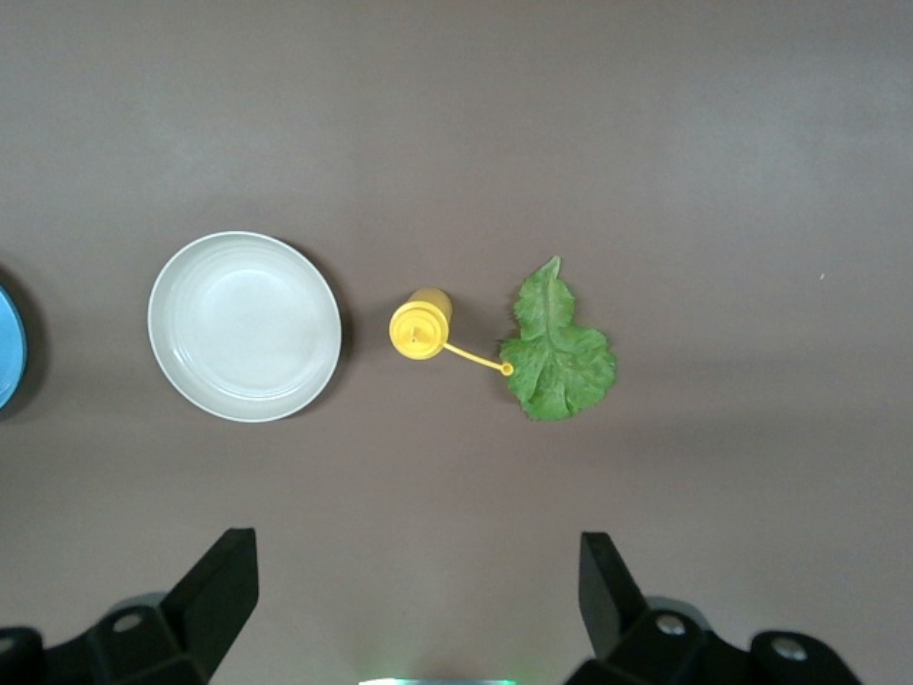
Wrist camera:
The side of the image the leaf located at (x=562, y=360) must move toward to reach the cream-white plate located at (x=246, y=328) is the left.
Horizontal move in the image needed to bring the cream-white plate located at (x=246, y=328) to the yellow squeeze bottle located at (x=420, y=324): right.
